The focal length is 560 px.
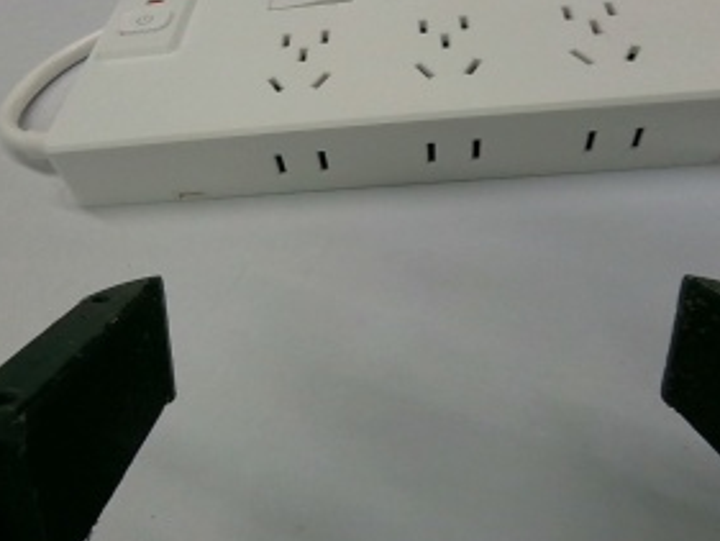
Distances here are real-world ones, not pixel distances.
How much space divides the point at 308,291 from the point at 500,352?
52mm

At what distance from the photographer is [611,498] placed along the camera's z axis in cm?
10.9

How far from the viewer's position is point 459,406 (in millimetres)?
124

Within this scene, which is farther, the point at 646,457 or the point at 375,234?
the point at 375,234

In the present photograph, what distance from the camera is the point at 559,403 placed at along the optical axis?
0.399 ft

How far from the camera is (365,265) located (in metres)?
0.151

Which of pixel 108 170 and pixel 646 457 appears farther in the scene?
pixel 108 170

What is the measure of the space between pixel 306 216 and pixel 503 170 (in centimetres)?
5.9

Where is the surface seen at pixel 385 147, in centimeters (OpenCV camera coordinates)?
(0.7, -3.5, 15.6)

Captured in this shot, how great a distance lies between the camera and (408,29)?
0.172 m

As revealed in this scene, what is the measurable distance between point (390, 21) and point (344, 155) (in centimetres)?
5.1

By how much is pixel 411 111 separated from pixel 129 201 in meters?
0.093

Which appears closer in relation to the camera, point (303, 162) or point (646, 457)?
point (646, 457)

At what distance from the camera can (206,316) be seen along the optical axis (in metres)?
0.148

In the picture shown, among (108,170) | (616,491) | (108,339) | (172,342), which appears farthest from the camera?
(108,170)

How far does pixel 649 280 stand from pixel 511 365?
42 mm

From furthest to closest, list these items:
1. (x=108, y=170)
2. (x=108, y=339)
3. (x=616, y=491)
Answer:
(x=108, y=170) > (x=616, y=491) > (x=108, y=339)

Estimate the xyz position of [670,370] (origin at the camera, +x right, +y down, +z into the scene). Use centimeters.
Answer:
(5.1, 1.6, 9.1)

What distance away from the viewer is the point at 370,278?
0.488 feet

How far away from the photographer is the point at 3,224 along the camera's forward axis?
0.180 metres

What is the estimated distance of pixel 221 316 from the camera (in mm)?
148

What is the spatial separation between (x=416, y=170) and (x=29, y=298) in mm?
117

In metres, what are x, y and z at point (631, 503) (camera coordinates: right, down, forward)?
(0.053, 0.045, 0.108)
